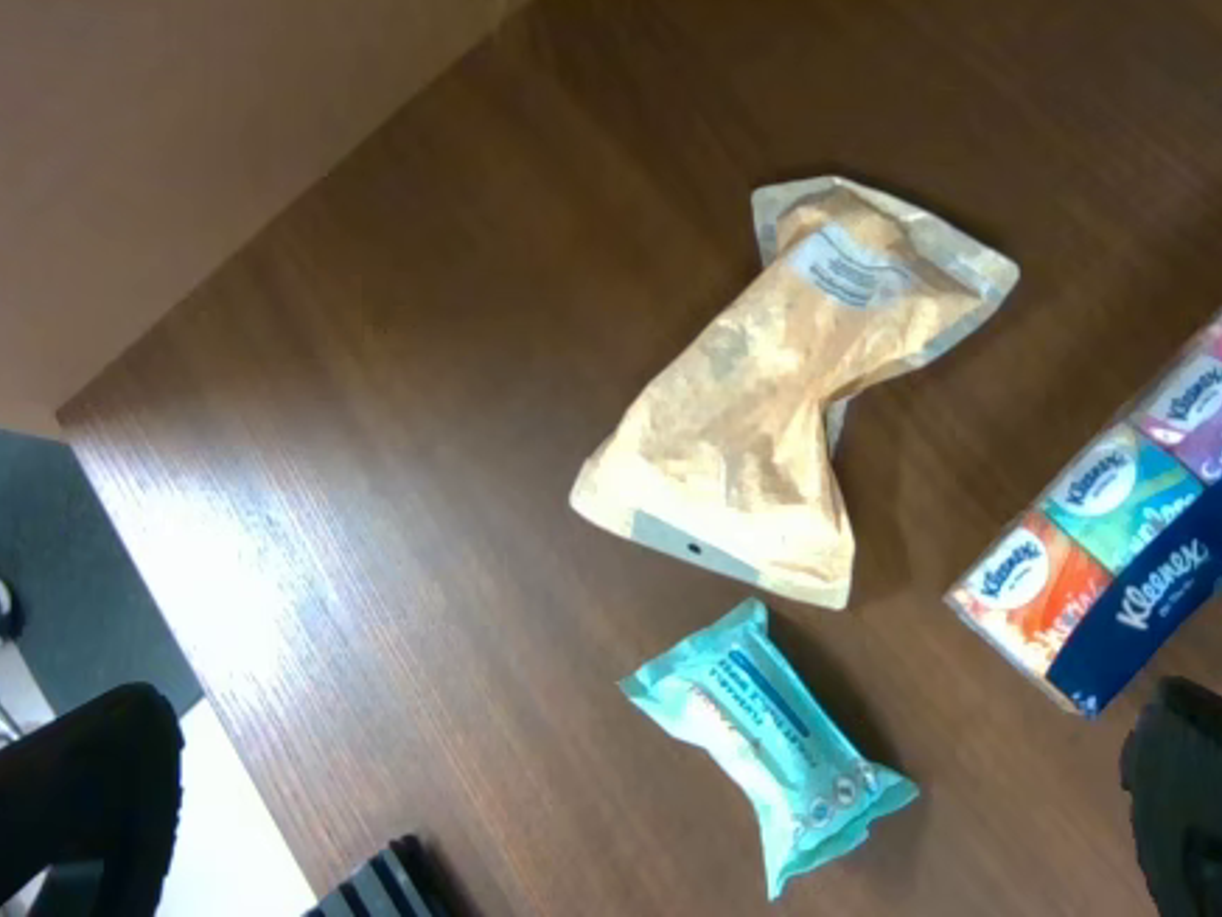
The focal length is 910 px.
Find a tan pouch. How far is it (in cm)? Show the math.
Location: (707, 480)
Edge pixels: (699, 565), (892, 197)
Size in pixels = sqrt((892 - 699)^2 + (565 - 197)^2) = 416 px
Actual size: about 21.5 cm
Distance from the camera = focal length * actual size / size in pixels = 910 * 21.5 / 416 = 47.0 cm
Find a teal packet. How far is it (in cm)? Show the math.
Location: (721, 691)
Edge pixels: (696, 635), (848, 850)
Size in pixels = sqrt((848 - 696)^2 + (850 - 635)^2) = 263 px
Actual size: about 11.3 cm
Distance from the camera = focal length * actual size / size in pixels = 910 * 11.3 / 263 = 39.1 cm
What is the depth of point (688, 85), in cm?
53.2
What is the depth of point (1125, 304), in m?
0.447
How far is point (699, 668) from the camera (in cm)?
41.7
